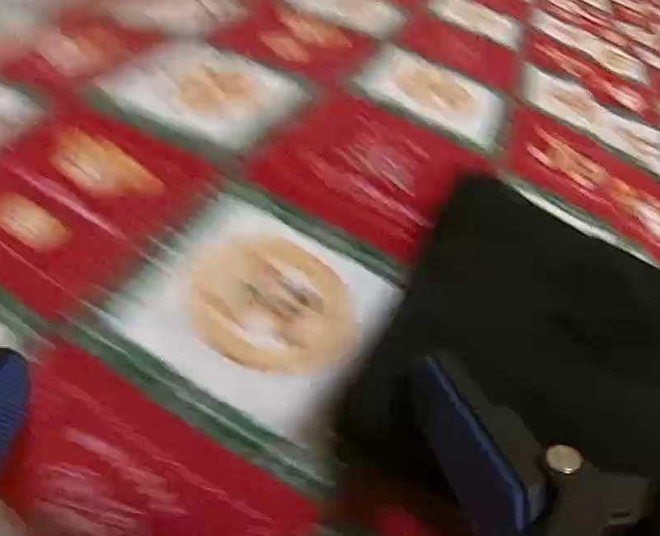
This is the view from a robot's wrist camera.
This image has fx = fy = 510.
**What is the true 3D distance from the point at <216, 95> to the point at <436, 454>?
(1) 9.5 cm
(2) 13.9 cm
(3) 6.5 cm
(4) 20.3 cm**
(4)

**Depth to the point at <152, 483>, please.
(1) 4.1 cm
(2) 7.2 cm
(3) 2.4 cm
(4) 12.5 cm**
(4)

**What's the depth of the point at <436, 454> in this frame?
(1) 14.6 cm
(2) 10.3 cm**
(2)

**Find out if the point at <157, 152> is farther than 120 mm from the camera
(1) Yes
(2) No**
(1)

